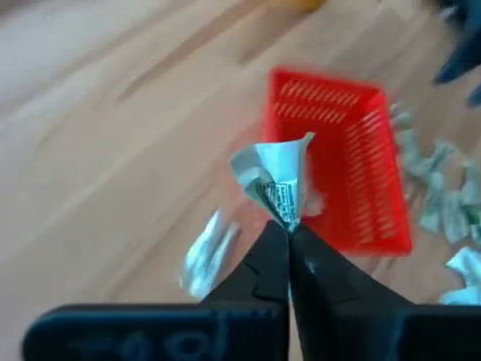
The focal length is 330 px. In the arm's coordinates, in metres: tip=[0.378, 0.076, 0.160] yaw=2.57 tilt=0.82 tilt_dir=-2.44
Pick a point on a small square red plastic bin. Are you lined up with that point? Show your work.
Small square red plastic bin: pixel (335, 108)
Spot straight below the gripper: (211, 291)
Offset right in the image ≈ 0.101 m
Offset up in the image ≈ 0.166 m
Image right, in the arm's axes = (cos(yaw), sin(yaw)) = (cos(2.57), sin(2.57)) = (-0.841, 0.541)
Image up, in the arm's axes = (-sin(yaw), cos(yaw)) = (-0.541, -0.841)
Move = offset right × image right + offset up × image up = 0.101 × (-0.841, 0.541) + 0.166 × (-0.541, -0.841) = (-0.175, -0.085) m
Target = tip + move = (0.378, 0.076) + (-0.175, -0.085) = (0.203, -0.009) m
Length of the move = √((-0.175)² + (-0.085)²) = 0.195 m
Lined up (within 0.02 m)? 0.195 ≥ 0.02, so no
